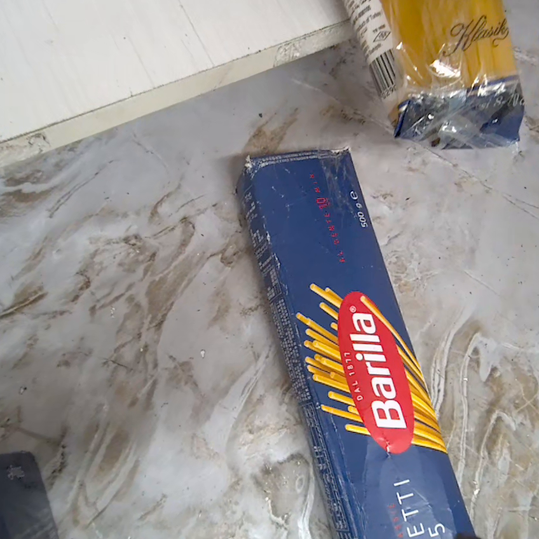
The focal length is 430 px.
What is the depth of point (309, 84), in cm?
31.8
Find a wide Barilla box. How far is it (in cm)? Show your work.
Location: (394, 499)
Endpoints: (306, 421), (428, 388)
Size in the image = sqrt((428 - 306)^2 + (421 - 388)^2) = 126 px
Actual size: about 6.9 cm
Depth = focal length * actual size / size in the image = 430 * 6.9 / 126 = 23.5 cm
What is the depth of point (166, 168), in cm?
28.4
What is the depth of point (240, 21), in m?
0.24
